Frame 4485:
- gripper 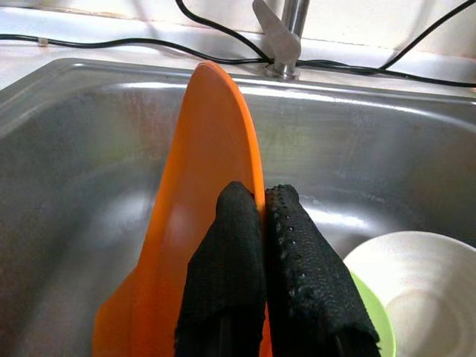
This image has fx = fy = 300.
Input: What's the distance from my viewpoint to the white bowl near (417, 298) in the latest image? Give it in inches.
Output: About 12.3 in
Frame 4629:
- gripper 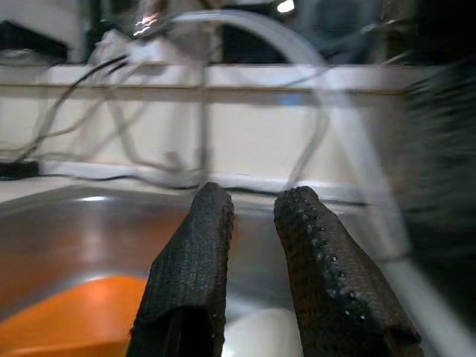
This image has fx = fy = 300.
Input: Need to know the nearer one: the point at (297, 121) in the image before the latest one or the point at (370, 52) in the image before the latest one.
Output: The point at (297, 121) in the image before the latest one
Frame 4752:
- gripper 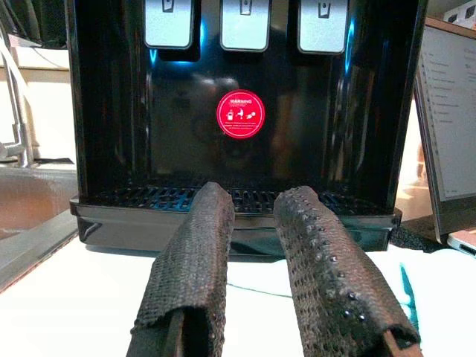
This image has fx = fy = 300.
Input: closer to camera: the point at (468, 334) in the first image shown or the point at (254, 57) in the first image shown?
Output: The point at (468, 334) in the first image shown
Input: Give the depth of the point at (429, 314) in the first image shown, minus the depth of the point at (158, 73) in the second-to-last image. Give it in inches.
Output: -9.0 in
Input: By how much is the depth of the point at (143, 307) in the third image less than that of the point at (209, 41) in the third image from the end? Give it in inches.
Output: 12.6 in
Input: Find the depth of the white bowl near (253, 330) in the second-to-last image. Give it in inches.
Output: About 14.6 in
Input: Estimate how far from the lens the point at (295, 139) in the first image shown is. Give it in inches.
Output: About 14.2 in
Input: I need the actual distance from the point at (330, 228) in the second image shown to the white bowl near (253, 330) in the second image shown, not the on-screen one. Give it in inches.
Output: About 13.7 in
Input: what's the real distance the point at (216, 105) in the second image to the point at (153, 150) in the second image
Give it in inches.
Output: About 6.4 in
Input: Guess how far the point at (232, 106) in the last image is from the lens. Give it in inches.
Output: About 11.3 in
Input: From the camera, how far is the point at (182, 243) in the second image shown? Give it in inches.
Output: About 2.7 in
